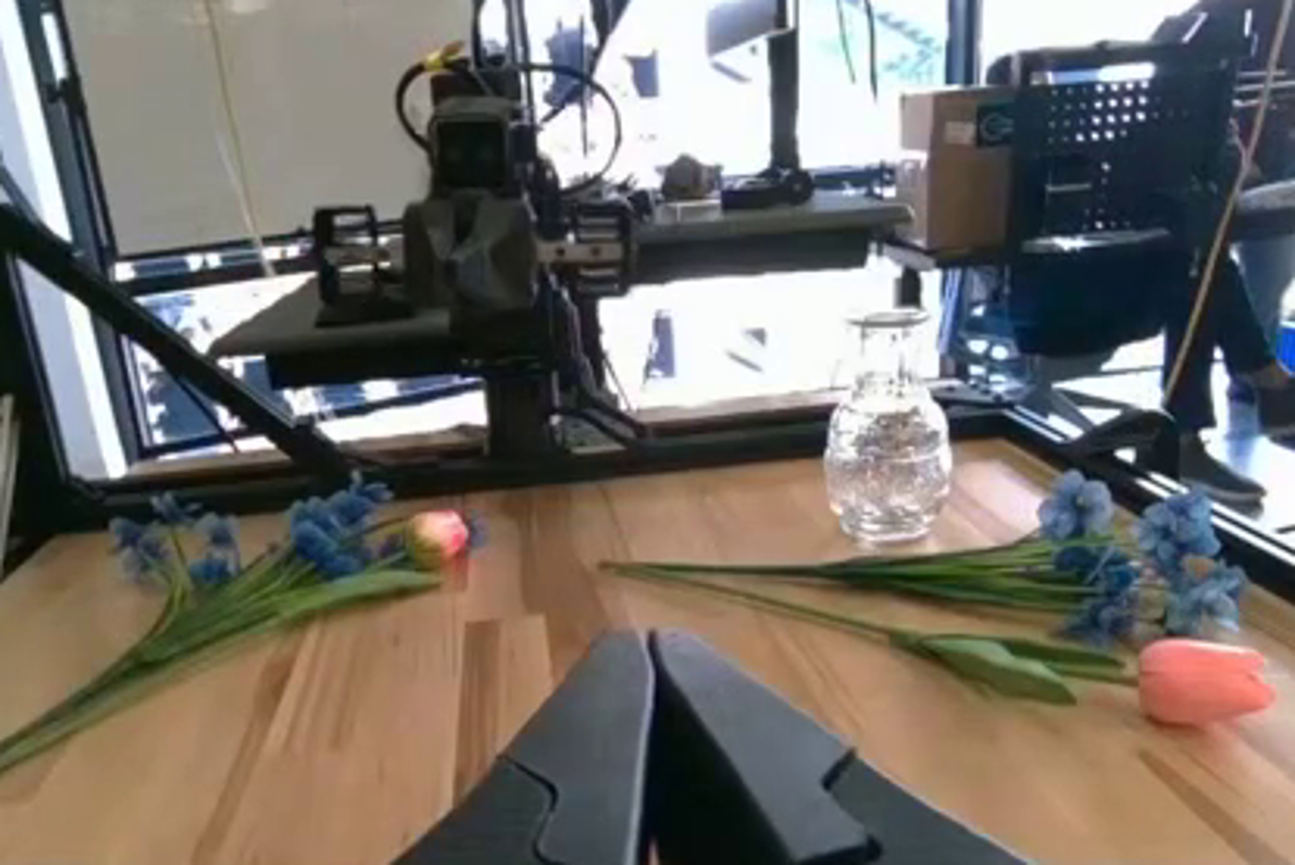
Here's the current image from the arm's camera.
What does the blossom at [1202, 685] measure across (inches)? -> To fit around the blossom at [1202, 685], the fingers should spread 1.2 in.
